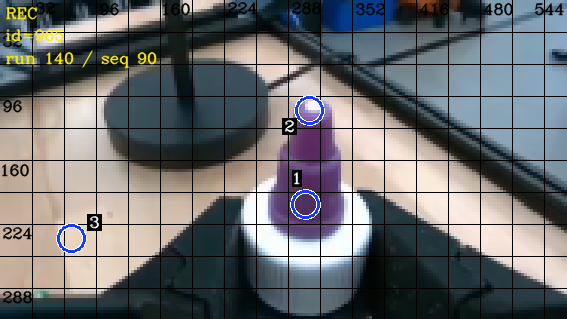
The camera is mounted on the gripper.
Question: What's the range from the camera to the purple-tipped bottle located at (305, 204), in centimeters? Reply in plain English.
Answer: Around 8.0 centimeters.

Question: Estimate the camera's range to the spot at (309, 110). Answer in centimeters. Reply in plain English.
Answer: Looks like 7.5 centimeters.

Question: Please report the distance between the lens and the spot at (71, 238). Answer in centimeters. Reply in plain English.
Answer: It's roughly 30.1 centimeters from the lens.

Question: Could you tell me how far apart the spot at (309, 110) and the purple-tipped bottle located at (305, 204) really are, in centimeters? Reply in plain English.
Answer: ~1.7 centimeters

